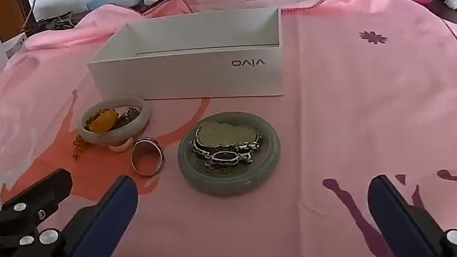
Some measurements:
If you stretched a string from the green dish at [248, 177] straight to the white vivo box at [212, 54], how long would it be?
(A) 10 cm
(B) 5 cm
(C) 3 cm
-> (A)
Find the depth of the green dish at [248, 177].
(A) 17 cm
(B) 27 cm
-> (A)
Does the green dish at [248, 177] surpass 14 cm in width?
(A) No
(B) Yes
-> (A)
